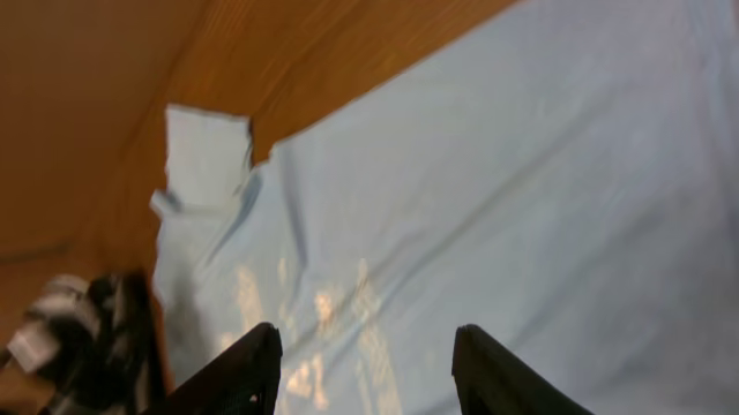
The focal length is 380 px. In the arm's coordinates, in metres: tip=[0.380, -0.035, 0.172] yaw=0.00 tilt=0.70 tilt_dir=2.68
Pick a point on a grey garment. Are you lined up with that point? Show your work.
Grey garment: pixel (506, 200)
Going straight down, the gripper lands at: (538, 231)
Offset right in the image ≈ -0.021 m
Offset up in the image ≈ 0.019 m
Image right, in the arm's axes = (cos(yaw), sin(yaw)) = (cos(0.00), sin(0.00)) = (1.000, 0.000)
Image up, in the arm's axes = (-sin(yaw), cos(yaw)) = (0.000, 1.000)
Move = offset right · image right + offset up · image up = -0.021 · (1.000, 0.000) + 0.019 · (0.000, 1.000) = (-0.021, 0.019) m
New position = tip + move = (0.380, -0.035) + (-0.021, 0.019) = (0.359, -0.016) m
Length of the move = √((-0.021)² + 0.019²) = 0.028 m
Lined up (within 0.02 m)? 0.028 ≥ 0.02, so no
